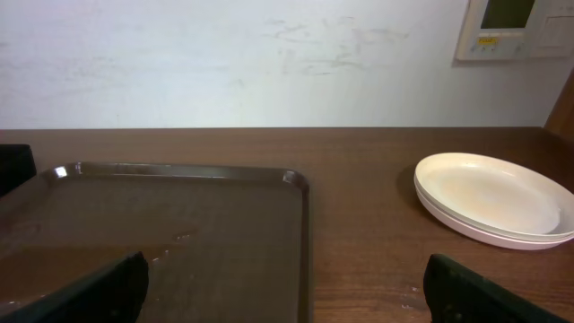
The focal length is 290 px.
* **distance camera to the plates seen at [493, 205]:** 389 millimetres
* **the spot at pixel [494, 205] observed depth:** 391 millimetres
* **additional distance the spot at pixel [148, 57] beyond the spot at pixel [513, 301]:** 494 millimetres
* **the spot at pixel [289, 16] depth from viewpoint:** 529 millimetres
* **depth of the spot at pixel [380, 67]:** 575 millimetres
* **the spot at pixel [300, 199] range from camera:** 403 millimetres
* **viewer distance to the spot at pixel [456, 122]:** 633 millimetres
